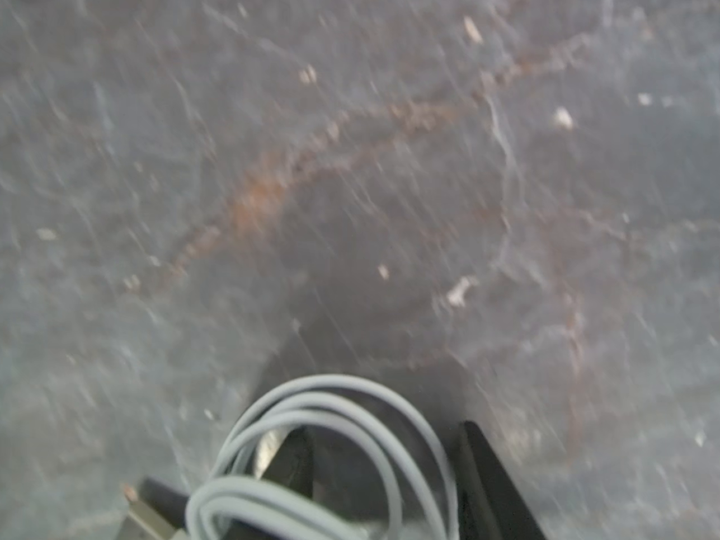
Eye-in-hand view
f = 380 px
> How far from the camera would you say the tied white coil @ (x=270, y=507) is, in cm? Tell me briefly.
About 7.3 cm from the camera.
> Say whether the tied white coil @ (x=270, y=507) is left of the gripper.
Yep.
